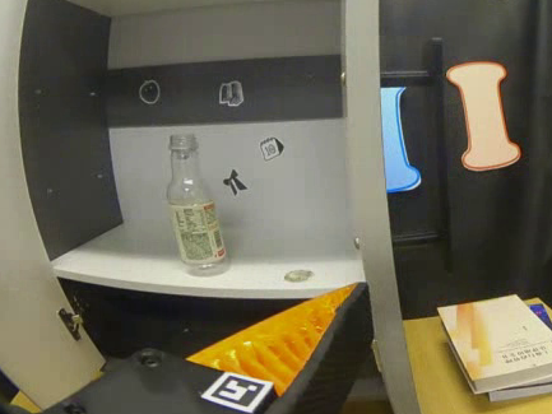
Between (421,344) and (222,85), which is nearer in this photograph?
(222,85)

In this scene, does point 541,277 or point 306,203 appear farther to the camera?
point 541,277

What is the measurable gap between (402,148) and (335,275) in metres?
0.527

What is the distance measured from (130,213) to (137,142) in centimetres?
17.1

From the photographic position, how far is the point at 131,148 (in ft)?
2.672

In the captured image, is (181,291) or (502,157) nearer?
(181,291)

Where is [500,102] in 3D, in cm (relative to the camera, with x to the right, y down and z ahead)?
(59.6, -32.1, 97.7)

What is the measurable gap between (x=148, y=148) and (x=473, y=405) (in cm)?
82.3

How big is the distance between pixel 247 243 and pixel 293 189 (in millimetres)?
150

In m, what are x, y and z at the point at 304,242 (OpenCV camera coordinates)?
(0.046, 0.068, 0.722)

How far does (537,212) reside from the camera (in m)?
1.041

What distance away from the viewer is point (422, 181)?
1.005 metres

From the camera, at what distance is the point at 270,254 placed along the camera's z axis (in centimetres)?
68.1

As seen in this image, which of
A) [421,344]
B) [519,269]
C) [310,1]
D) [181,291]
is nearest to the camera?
[181,291]

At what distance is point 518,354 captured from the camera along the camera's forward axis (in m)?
0.602

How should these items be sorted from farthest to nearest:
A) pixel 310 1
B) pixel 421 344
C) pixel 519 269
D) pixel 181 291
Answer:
1. pixel 519 269
2. pixel 421 344
3. pixel 310 1
4. pixel 181 291

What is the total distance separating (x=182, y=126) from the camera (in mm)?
782

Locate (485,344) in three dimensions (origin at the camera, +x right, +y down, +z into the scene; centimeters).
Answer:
(35.0, 30.1, 66.4)

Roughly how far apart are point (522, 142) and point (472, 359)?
28.94 inches

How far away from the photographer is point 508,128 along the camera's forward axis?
3.255 feet

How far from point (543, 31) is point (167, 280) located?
1187 mm

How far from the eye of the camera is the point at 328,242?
0.711m

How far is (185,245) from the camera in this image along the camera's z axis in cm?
58.1
